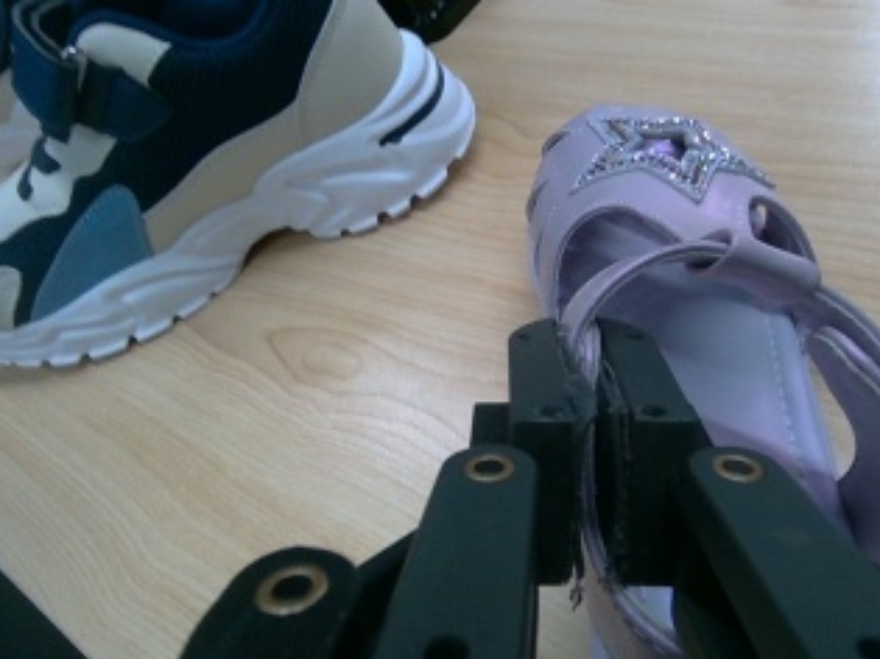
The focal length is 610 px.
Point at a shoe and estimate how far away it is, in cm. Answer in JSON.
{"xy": [247, 118], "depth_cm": 20.0}
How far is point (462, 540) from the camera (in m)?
0.060
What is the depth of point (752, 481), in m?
0.069
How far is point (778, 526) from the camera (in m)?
0.061
